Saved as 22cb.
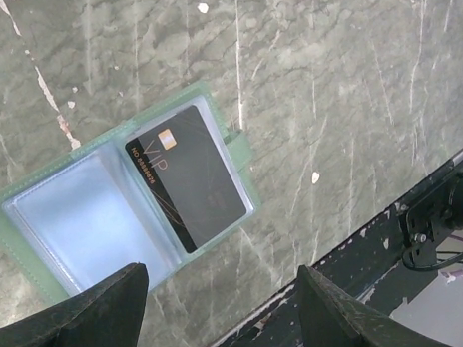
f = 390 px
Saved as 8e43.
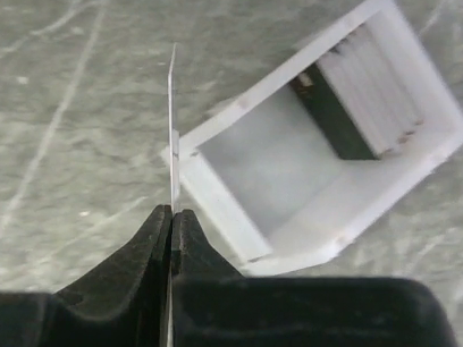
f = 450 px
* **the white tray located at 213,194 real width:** 5 inches
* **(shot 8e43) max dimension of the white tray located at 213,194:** 7 inches
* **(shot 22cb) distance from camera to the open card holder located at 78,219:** 9 inches
